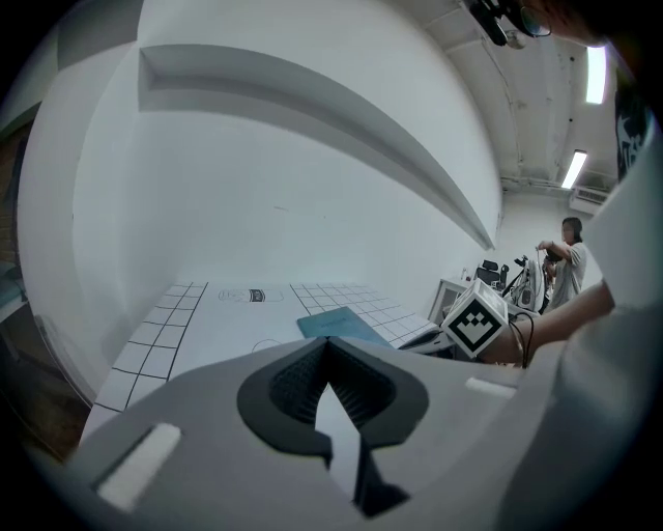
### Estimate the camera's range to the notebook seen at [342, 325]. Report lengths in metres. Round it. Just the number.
0.37

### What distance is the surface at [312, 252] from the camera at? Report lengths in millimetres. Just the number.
623

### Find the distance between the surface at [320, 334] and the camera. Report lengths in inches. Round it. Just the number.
13

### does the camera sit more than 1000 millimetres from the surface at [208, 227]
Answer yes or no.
No.

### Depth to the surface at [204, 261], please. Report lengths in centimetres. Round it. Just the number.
43

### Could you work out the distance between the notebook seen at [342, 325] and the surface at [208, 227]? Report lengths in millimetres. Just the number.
496

